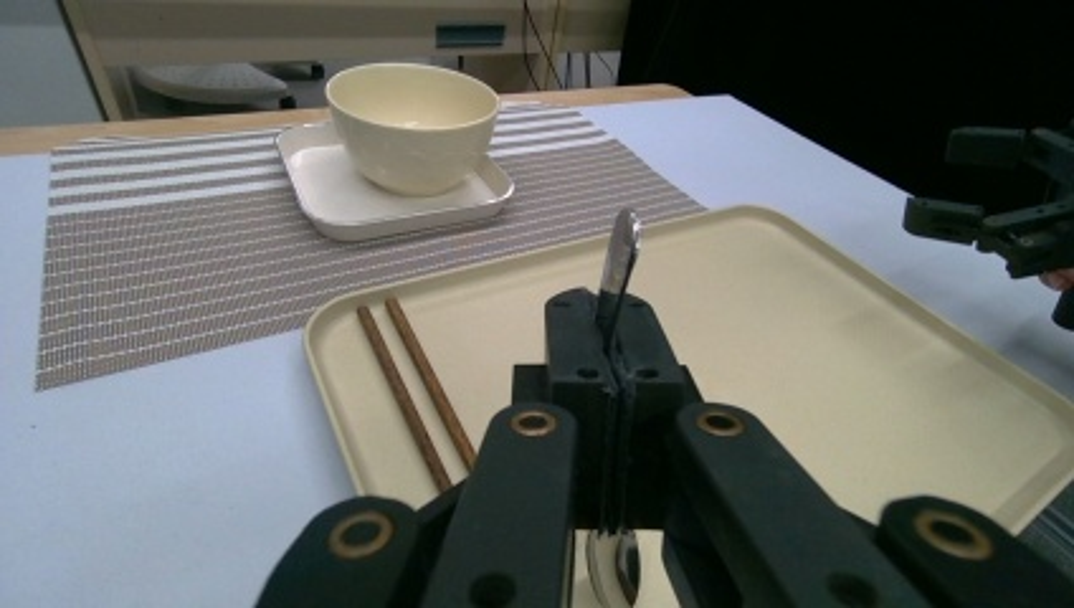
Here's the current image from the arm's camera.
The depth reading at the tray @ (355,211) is 0.385 m.
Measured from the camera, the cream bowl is 0.441 m away.
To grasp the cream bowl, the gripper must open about 0.103 m.
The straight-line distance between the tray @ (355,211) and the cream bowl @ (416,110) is 0.111 m.
